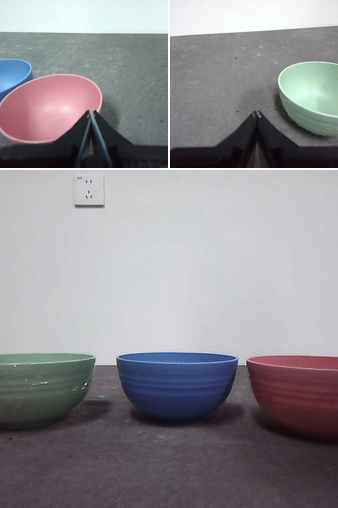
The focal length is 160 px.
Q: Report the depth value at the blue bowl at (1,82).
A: It's about 38.3 cm away.
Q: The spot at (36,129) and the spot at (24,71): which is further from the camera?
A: My answer is the spot at (24,71).
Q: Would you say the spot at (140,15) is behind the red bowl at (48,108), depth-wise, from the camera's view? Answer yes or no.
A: yes
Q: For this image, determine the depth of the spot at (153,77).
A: About 39.8 cm from the camera.
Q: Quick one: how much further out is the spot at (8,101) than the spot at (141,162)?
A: About 19.9 cm.
